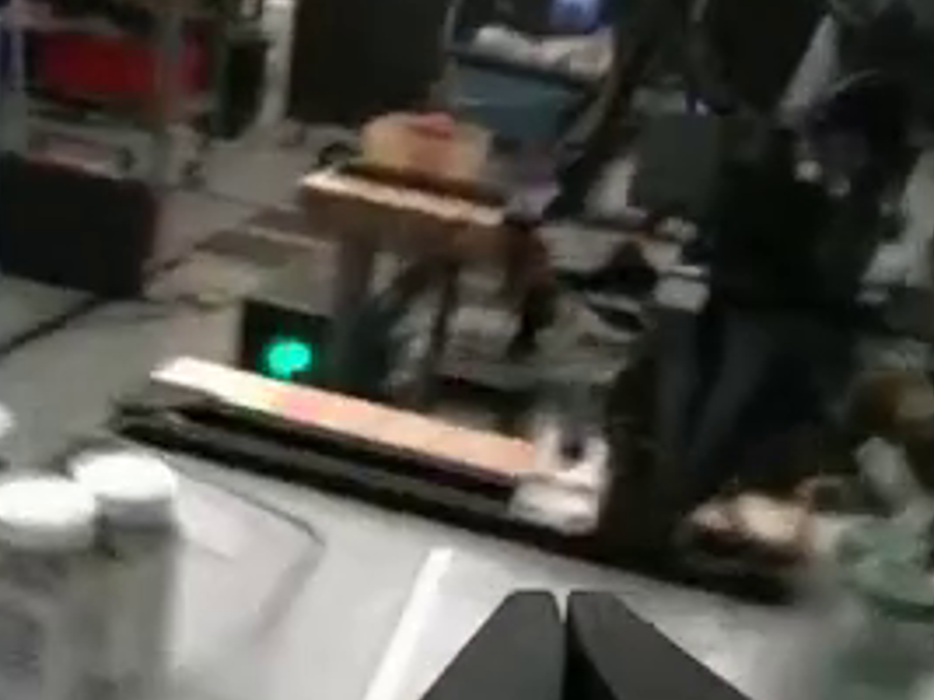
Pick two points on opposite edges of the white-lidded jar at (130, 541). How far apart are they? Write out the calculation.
Physical size ≈ 11.4 cm
Endpoints: (122, 454), (144, 684)
Size in pixels = √((144 - 122)² + (684 - 454)²) = 231 px
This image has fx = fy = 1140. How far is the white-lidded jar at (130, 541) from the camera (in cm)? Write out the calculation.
Depth = focal length · physical size / size in pixels = 1140 · 11.4 / 231 = 56.3 cm
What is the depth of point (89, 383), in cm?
302.1
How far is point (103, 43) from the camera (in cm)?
436.4
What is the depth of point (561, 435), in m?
0.901
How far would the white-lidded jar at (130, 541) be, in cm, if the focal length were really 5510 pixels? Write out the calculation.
Depth = focal length · physical size / size in pixels = 5510 · 11.4 / 231 = 271.9 cm
